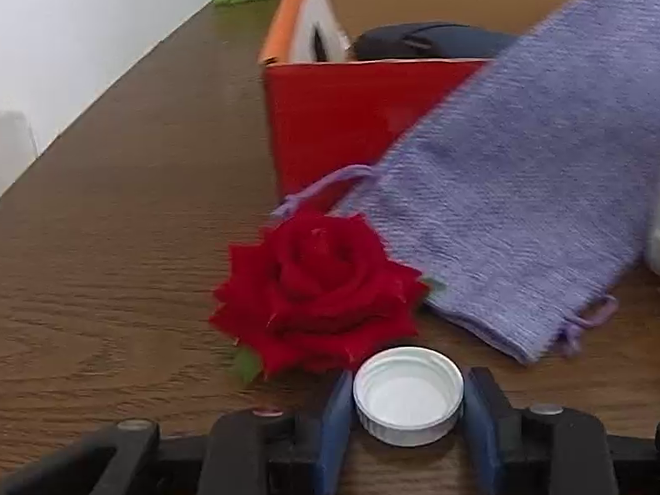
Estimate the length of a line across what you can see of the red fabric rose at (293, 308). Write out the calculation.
Actual size ≈ 5.3 cm
Endpoints: (235, 343), (386, 253)
Size in the image = √((386 − 235)² + (343 − 253)²) = 176 px
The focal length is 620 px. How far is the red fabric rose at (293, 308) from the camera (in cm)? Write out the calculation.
Distance = focal length × actual size / size in the image = 620 × 5.3 / 176 = 18.7 cm
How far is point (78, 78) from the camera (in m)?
0.759
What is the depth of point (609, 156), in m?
0.211
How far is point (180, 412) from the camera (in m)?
0.170
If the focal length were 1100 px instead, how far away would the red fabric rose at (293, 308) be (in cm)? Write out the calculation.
Distance = focal length × actual size / size in the image = 1100 × 5.3 / 176 = 33.1 cm
